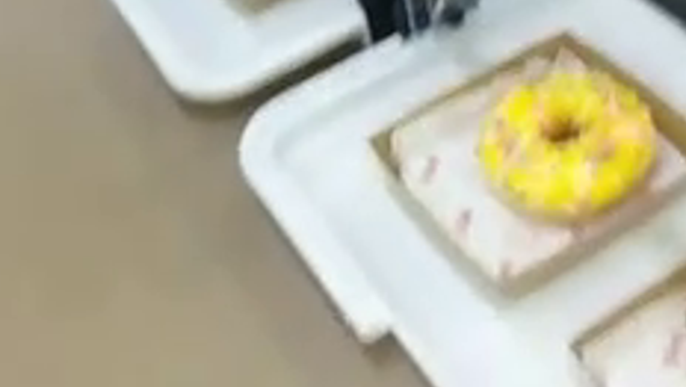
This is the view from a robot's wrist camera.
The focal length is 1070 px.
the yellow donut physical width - 9 centimeters.
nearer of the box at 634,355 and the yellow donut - The box.
